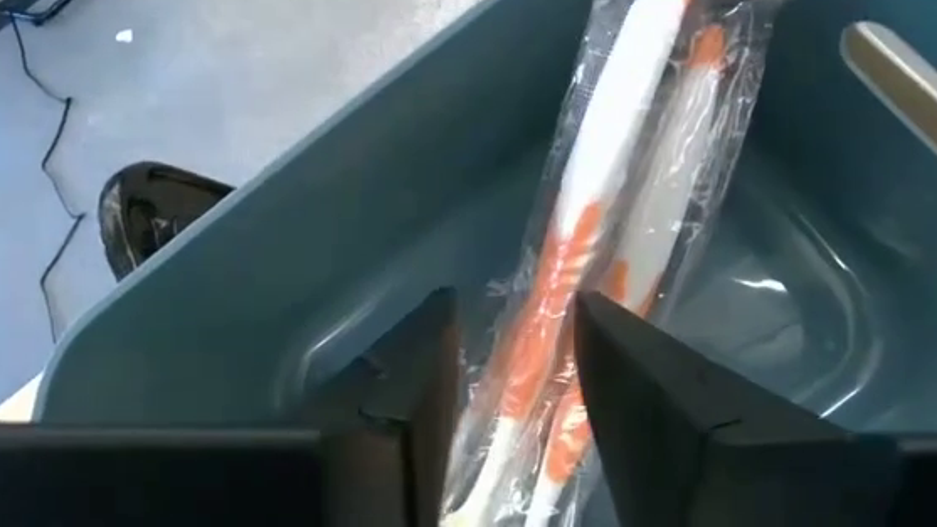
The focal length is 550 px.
Query: On the image's horizontal axis, does the orange-accented wrapped toothbrush at pixel column 656, row 211 fall left or right of the grey bin at pixel column 350, row 207?
(A) left
(B) right
Result: (B) right
Query: Does a 20 millimeters forward stroke of the gripper carry the fingertips past the grey bin at pixel column 350, row 207?
(A) No
(B) Yes
Result: (A) No
Query: Suppose the gripper extends 40 millimeters forward. Do the fingertips end up beyond the point level with the orange-accented wrapped toothbrush at pixel column 656, row 211?
(A) No
(B) Yes
Result: (B) Yes
Query: To reach the orange-accented wrapped toothbrush at pixel column 656, row 211, does the gripper need to move down or up in the image?
(A) down
(B) up
Result: (B) up
